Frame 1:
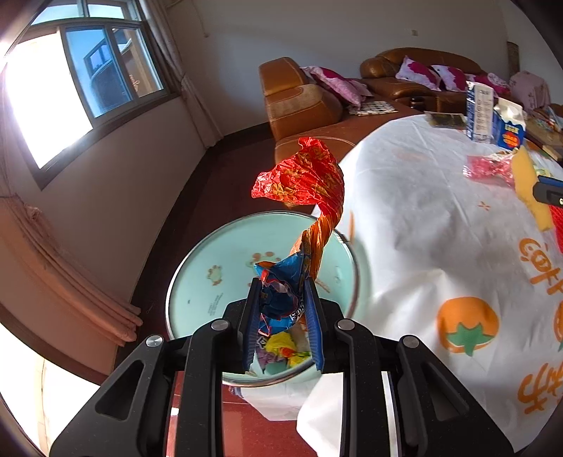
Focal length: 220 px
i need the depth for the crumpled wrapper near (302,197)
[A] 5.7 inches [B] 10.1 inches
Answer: A
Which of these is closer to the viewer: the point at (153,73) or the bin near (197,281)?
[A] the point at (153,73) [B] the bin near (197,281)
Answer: B
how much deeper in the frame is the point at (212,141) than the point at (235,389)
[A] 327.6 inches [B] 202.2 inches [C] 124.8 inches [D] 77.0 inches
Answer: D
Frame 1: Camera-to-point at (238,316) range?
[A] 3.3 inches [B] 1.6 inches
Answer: A
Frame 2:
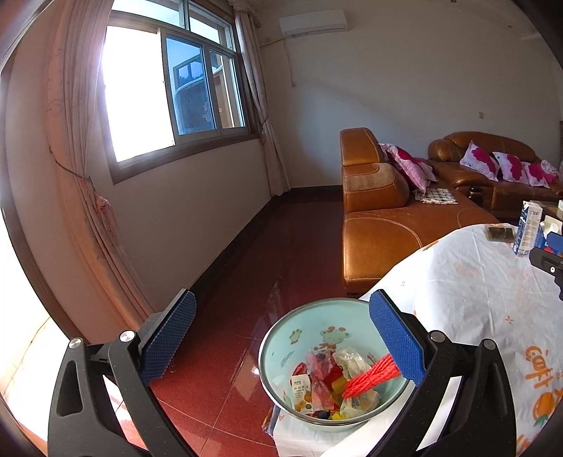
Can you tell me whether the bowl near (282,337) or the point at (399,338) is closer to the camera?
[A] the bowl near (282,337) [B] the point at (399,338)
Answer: B
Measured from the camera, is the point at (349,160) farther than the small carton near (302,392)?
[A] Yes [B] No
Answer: A
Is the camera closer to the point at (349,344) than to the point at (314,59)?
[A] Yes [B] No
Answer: A
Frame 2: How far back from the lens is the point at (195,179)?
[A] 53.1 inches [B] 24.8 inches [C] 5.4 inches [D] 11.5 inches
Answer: A
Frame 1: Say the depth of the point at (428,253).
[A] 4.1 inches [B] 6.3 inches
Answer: B
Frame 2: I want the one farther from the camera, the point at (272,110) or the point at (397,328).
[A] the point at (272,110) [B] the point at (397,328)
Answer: A
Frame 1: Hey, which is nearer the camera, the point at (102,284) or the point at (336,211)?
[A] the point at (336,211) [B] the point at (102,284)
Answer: A
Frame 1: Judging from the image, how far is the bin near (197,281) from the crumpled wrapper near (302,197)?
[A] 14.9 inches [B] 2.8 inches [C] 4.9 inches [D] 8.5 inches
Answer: D
